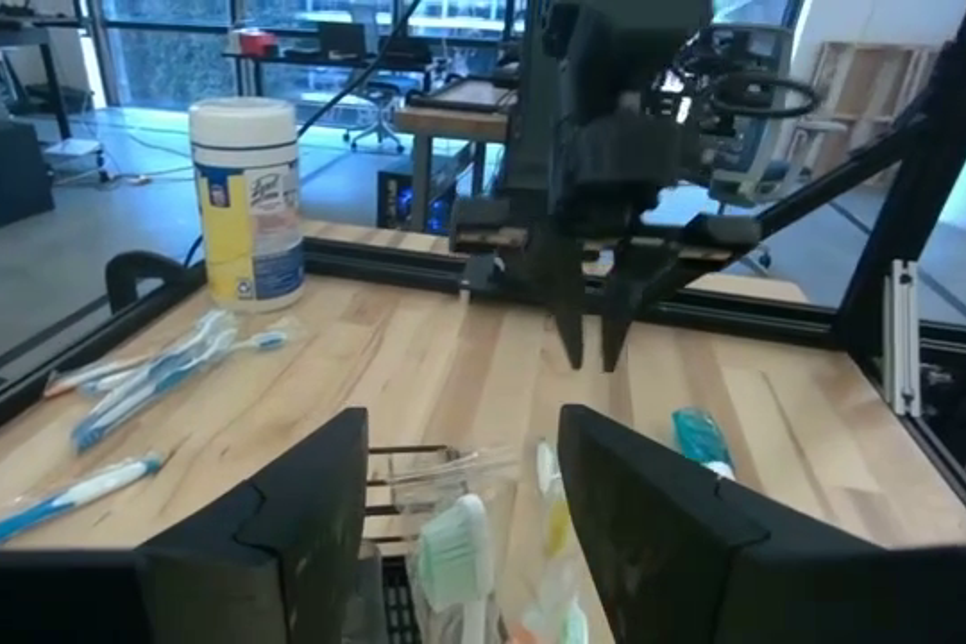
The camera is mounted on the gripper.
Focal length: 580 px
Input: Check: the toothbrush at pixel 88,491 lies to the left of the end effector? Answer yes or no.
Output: Yes.
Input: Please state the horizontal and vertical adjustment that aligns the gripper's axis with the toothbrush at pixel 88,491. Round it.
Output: Left by 23 centimetres and down by 18 centimetres.
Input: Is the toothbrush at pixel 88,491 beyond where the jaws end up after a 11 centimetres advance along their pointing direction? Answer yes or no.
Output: Yes.
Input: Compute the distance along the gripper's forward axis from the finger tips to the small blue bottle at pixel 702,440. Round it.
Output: 29 centimetres.
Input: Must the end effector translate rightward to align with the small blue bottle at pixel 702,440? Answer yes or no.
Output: Yes.
